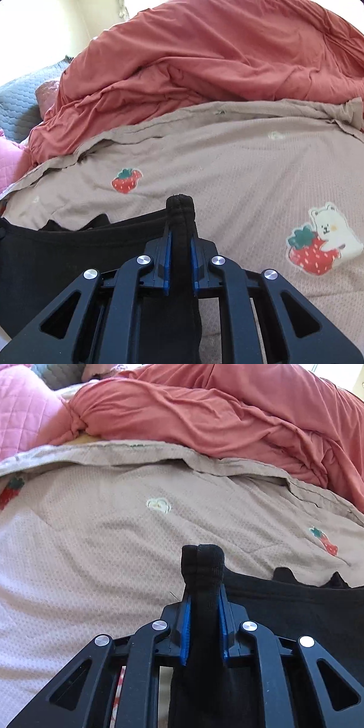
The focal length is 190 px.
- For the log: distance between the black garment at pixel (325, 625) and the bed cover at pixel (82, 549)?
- 270 mm
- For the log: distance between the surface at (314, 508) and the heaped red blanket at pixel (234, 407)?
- 295 mm
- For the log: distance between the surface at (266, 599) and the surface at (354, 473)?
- 546 mm
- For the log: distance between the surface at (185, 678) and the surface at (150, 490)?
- 235 mm
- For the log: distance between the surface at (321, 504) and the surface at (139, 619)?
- 468 mm
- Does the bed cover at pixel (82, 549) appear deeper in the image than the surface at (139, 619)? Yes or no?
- Yes
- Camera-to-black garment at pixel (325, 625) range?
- 137 mm
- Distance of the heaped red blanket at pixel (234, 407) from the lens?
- 314 mm
